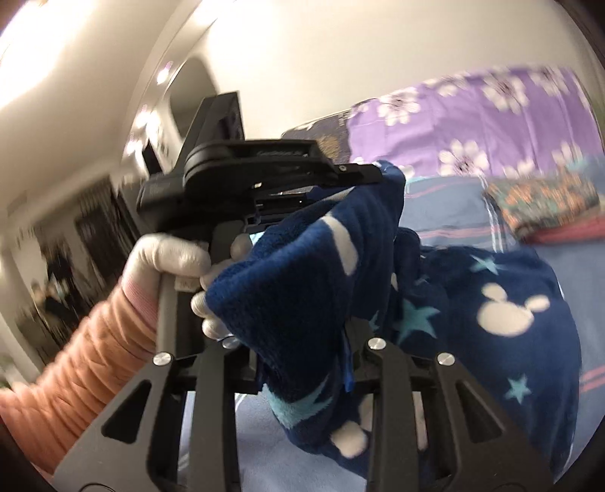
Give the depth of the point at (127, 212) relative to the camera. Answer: approx. 353.2 centimetres
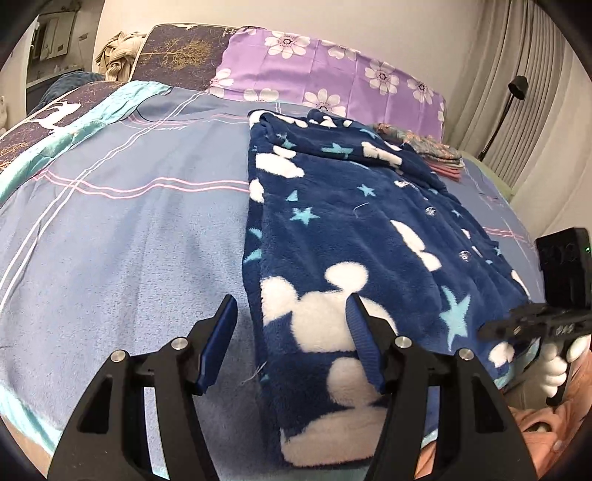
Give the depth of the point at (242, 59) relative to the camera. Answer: approx. 88.9 centimetres
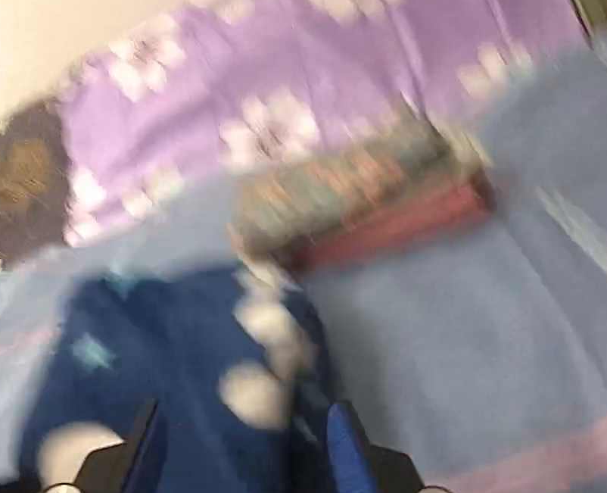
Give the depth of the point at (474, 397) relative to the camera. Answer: approx. 24.0 centimetres
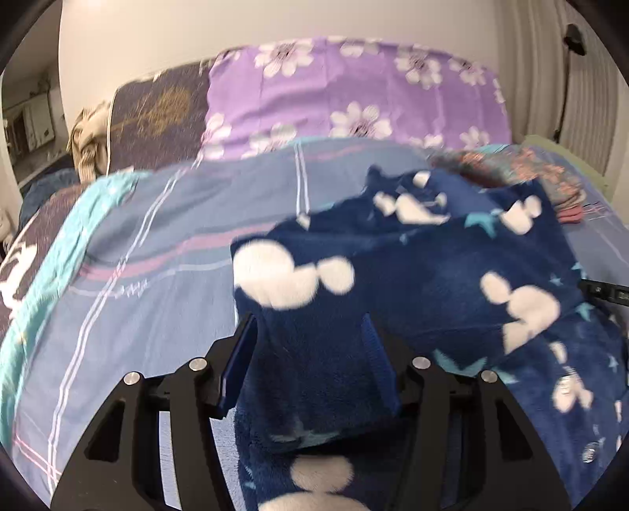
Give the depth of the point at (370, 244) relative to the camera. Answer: approx. 20.1 centimetres
